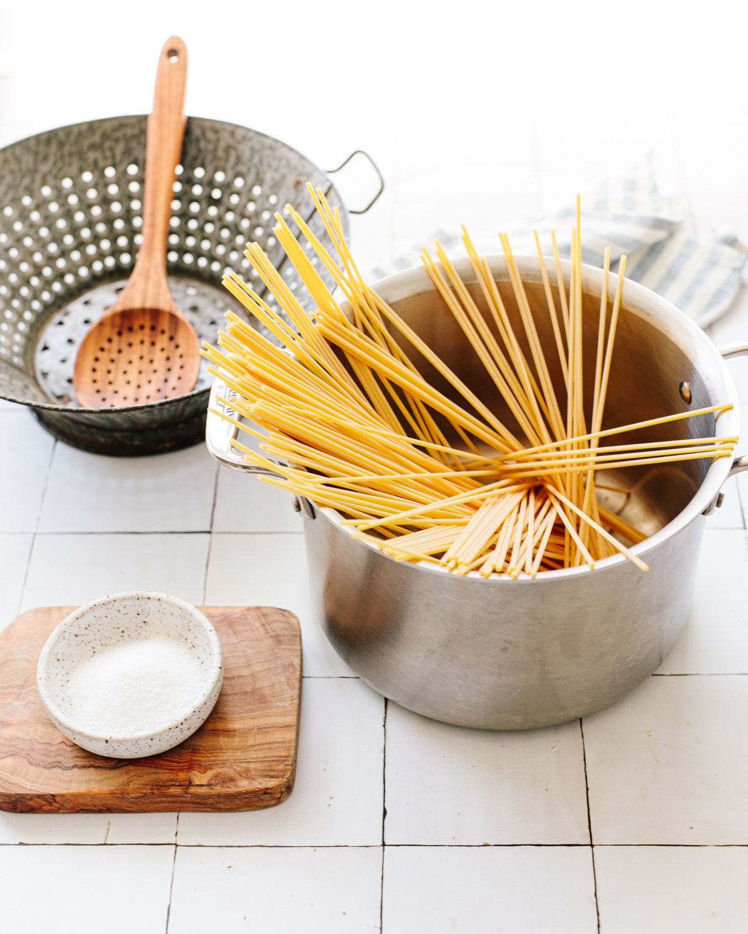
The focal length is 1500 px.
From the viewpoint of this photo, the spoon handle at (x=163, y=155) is 996 millimetres away.
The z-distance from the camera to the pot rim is 819 millimetres.
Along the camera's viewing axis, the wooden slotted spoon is 982 millimetres out.
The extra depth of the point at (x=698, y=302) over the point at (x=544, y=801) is 204 millimetres.
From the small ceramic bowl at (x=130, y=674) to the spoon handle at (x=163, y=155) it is 364 millimetres.
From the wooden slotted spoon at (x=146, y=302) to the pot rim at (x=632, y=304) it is 334 millimetres.
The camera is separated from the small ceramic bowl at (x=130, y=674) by 826 millimetres.
